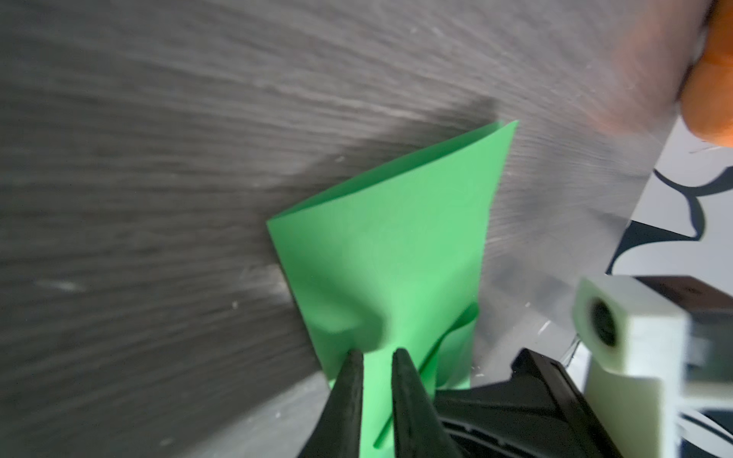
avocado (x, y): no avocado visible
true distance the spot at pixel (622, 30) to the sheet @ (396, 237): 19.2 cm
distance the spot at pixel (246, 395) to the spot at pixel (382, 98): 9.3 cm
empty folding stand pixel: not in this picture
